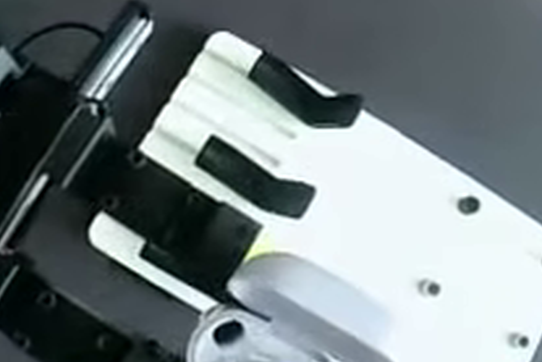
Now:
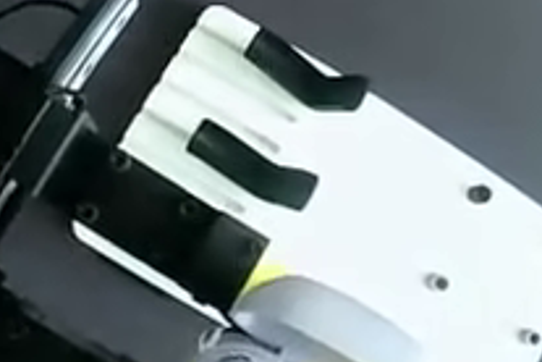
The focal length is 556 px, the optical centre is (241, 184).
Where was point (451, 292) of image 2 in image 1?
[443, 297]
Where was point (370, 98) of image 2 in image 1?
[364, 115]
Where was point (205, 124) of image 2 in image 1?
[212, 140]
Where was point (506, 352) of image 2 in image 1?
[497, 355]
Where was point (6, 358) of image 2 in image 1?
[36, 326]
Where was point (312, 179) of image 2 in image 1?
[310, 191]
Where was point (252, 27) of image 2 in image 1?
[255, 51]
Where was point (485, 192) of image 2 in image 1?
[474, 203]
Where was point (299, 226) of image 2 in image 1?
[297, 229]
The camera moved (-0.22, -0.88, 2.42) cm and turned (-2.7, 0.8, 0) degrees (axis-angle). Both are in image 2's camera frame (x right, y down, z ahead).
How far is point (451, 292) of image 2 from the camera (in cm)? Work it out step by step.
Same point in image 1: (443, 297)
Lens distortion: too large to triangulate
Depth: about 31.3 cm
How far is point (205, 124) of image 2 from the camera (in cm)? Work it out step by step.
Same point in image 1: (212, 140)
Lens distortion: small
Corrected for the turn = (212, 140) rotated by (2.7, -0.8, 0) degrees = (204, 113)
Shift in y = 113 - 124 = -11 px
Pixels from centre = 113 - 184 = -71 px
Depth = (focal length * move down - pixels from centre * move ahead) / shift = (556 * (-0.88) - (-71) * 2.42) / (-11) = (-489.28 - (-171.82)) / (-11) = -317.46 / (-11) = 28.9 cm
